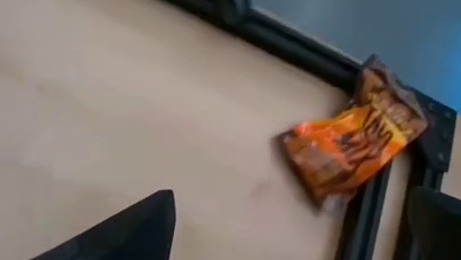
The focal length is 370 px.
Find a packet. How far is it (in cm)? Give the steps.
Position in the image: (357, 143)
Opposite edges: (299, 179), (404, 89)
Size in pixels = √((404 - 299)² + (179 - 89)²) = 138 px
True size ≈ 11.6 cm
Distance from the camera = focal length × true size / size in pixels = 370 × 11.6 / 138 = 31.1 cm
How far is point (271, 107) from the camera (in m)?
0.307
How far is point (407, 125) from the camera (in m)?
0.302
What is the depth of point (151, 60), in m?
0.279
